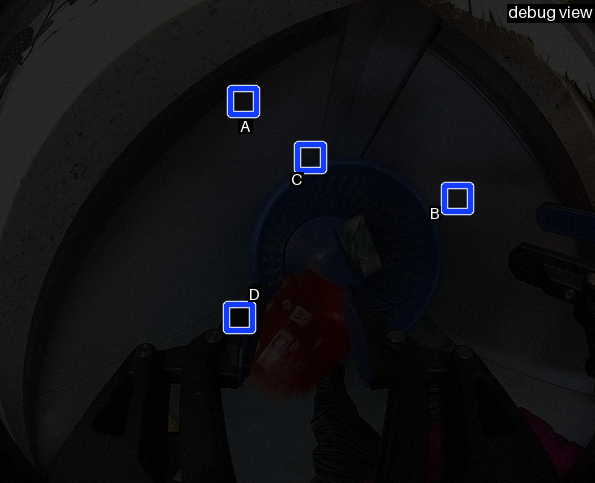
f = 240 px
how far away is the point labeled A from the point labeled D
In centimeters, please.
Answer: 11.4 cm
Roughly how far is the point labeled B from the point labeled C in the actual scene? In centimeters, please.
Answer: 19.1 cm
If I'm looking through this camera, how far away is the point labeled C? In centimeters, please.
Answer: 29.6 cm
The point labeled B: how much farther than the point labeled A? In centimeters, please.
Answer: 10.5 cm
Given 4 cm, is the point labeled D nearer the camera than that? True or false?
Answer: false
